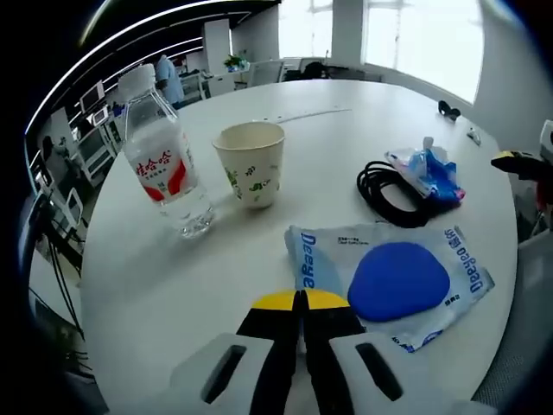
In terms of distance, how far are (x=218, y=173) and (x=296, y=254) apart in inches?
7.52

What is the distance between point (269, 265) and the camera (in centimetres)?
16.2

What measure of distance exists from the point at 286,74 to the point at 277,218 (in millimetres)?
2833

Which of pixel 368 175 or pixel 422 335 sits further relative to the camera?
pixel 368 175

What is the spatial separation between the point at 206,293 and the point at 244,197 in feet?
0.347

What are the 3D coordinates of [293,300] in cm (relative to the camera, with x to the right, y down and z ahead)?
(-0.1, 4.9, 9.4)

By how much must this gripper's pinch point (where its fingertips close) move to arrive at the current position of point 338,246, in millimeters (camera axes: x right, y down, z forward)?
(42, -20, 35)

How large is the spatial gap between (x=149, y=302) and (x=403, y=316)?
0.240 metres

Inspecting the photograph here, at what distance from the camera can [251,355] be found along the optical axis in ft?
0.163

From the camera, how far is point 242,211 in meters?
0.206

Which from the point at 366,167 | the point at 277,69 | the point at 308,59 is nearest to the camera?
the point at 366,167

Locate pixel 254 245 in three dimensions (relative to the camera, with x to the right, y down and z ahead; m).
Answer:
(-0.039, 0.032, 0.177)

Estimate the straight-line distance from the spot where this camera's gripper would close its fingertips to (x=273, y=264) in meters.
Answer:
0.042

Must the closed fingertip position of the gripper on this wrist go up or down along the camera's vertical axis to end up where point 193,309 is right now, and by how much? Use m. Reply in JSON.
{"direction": "down", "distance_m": 0.036}

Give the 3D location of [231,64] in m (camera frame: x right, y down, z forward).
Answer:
(-1.138, -2.674, 2.332)

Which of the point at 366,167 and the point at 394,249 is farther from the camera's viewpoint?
the point at 366,167

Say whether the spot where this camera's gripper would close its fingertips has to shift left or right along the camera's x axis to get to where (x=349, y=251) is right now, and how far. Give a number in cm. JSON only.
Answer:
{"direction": "right", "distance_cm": 5.2}

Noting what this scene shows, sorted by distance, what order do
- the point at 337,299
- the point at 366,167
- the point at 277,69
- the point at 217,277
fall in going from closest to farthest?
the point at 337,299
the point at 217,277
the point at 366,167
the point at 277,69

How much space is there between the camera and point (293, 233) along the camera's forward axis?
0.153 m

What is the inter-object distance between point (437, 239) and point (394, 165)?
0.113 metres

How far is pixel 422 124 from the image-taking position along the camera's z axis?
0.452m

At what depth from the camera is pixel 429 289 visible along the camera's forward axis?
124 millimetres

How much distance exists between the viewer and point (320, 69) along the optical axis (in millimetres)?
1921

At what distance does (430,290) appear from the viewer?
0.403 feet

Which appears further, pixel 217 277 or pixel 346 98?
pixel 346 98

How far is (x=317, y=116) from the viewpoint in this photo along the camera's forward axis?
0.411m

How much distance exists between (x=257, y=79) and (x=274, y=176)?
5.803ft
